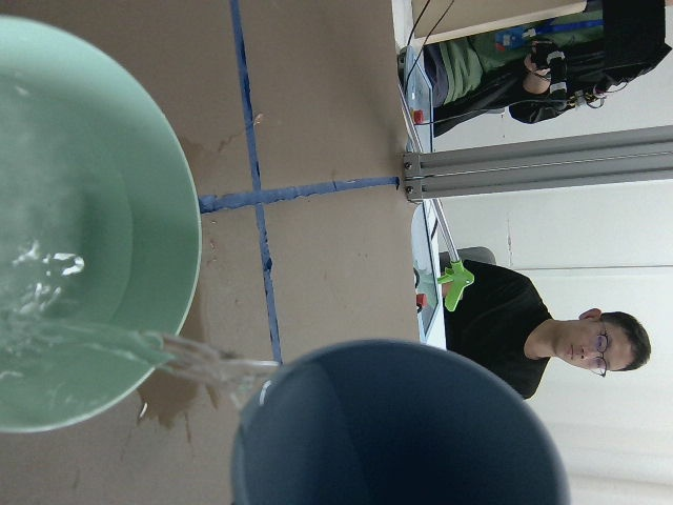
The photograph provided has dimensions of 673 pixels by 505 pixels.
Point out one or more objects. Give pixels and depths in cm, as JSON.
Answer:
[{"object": "bowl", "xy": [180, 209], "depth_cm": 20.0}, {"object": "cup", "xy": [400, 432], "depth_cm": 17.6}]

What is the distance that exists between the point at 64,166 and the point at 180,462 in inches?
6.14

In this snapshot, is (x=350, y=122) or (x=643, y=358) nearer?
(x=350, y=122)

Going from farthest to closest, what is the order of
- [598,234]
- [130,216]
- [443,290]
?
1. [598,234]
2. [443,290]
3. [130,216]

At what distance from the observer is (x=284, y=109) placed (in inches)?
14.43

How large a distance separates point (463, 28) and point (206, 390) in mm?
1178

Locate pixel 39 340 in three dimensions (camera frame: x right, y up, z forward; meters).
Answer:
(-0.105, -0.031, 0.170)

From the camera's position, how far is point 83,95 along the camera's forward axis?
0.168 m

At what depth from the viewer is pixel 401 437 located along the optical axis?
17.6 cm

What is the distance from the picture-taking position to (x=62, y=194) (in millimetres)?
185

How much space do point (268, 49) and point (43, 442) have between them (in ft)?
0.917

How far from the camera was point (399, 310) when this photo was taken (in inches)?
24.80

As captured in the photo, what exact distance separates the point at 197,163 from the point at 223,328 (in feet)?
0.317

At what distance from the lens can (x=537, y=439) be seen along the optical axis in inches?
6.18

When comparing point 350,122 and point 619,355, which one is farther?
point 619,355

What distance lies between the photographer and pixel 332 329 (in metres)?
0.434

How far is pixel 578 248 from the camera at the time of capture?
236.0 cm

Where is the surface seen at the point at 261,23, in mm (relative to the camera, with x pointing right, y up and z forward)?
(-54, 159, 340)
